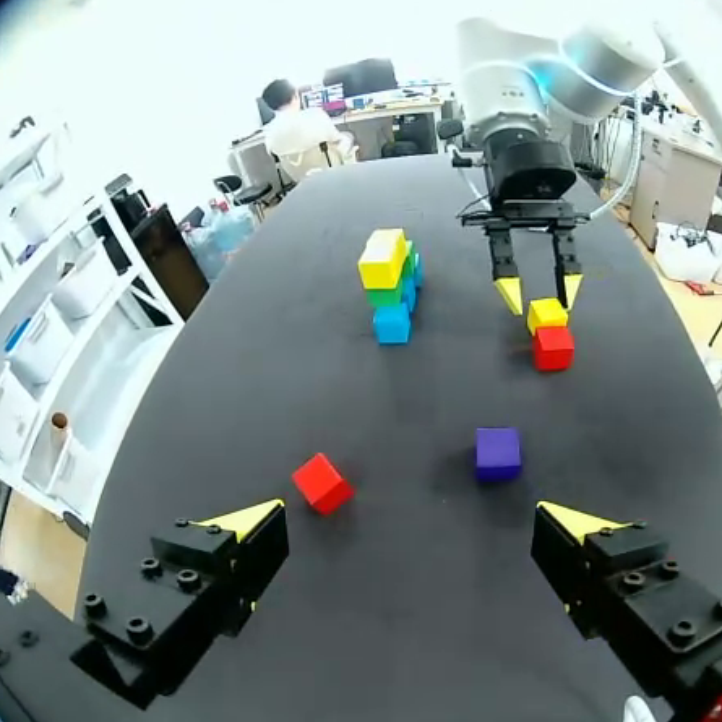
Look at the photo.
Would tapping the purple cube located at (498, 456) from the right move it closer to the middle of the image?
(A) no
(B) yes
B
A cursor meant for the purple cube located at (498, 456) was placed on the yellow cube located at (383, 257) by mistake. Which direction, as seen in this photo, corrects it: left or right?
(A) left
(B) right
B
